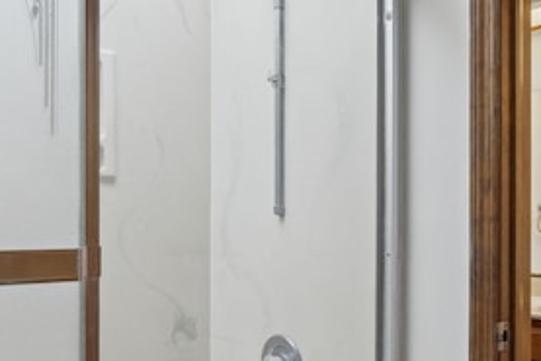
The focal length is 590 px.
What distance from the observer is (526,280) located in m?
1.33

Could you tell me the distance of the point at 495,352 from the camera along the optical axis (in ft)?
4.19

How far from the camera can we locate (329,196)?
5.28 ft

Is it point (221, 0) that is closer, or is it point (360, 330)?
point (360, 330)

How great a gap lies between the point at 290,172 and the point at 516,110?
2.07 feet

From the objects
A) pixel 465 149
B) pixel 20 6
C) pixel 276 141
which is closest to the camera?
pixel 20 6

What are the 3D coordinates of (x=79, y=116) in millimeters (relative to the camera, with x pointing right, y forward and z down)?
(-315, 964, -104)

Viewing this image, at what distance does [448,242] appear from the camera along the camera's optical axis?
1368mm

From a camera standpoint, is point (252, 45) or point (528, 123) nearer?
point (528, 123)

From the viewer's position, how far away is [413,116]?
1.46 metres

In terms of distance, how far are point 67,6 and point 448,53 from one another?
0.85 meters

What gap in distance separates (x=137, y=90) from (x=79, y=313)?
3.72 ft

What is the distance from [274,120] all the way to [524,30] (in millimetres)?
705

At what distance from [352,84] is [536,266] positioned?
6.64 feet

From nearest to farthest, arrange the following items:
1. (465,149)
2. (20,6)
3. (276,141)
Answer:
(20,6) → (465,149) → (276,141)

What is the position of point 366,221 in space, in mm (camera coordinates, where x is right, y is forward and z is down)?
(234, 1499, 106)

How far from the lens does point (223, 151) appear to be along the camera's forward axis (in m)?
2.01

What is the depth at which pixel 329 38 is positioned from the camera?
1.64 metres

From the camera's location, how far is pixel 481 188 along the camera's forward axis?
51.4 inches

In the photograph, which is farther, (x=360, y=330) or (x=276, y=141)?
(x=276, y=141)

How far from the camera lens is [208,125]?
6.74 feet

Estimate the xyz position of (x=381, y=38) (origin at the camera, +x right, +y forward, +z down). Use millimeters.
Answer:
(265, 1502, -341)

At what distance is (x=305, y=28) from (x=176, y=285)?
93 centimetres
